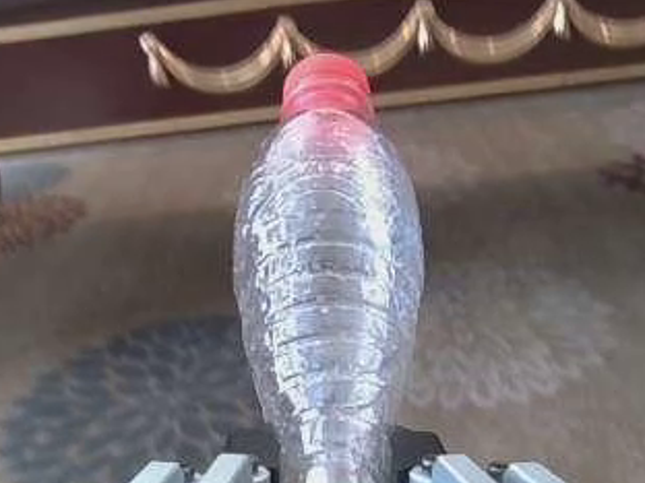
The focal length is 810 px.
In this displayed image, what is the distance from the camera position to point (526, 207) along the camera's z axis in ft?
4.098

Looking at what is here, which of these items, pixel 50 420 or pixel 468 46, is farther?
pixel 50 420

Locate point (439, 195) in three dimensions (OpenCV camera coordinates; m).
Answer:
(0.190, -0.075, 1.338)

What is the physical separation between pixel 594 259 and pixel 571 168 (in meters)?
0.353

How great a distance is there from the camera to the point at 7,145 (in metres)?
0.692

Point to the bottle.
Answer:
[327, 290]

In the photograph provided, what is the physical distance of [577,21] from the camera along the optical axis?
2.153 feet

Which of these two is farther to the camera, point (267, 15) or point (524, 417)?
point (524, 417)

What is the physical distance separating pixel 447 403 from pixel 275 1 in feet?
1.379

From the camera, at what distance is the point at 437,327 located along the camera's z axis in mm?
946

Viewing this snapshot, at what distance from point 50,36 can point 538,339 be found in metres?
0.587

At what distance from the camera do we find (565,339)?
0.891 m

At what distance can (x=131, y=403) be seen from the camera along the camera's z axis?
2.847 feet

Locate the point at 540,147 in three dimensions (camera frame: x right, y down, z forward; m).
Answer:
(0.398, -0.171, 1.505)

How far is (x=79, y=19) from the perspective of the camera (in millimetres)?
644

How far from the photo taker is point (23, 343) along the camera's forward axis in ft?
3.332

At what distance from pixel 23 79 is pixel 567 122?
47.59 inches

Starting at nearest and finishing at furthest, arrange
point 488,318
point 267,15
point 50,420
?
point 267,15, point 50,420, point 488,318
